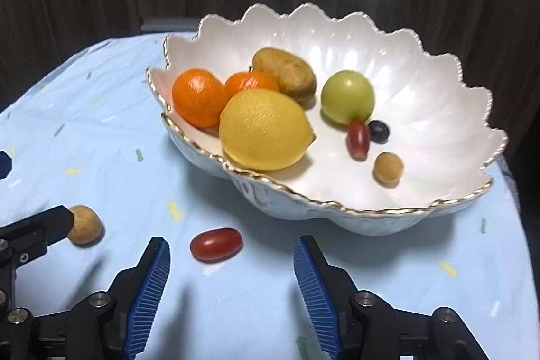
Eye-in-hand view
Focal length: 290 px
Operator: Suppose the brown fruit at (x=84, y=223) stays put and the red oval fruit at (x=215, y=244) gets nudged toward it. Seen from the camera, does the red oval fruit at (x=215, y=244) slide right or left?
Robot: Left
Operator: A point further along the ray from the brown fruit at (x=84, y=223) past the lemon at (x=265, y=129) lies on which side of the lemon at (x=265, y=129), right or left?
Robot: Right
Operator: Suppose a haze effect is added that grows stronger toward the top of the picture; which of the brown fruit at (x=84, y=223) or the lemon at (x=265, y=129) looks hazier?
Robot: The lemon
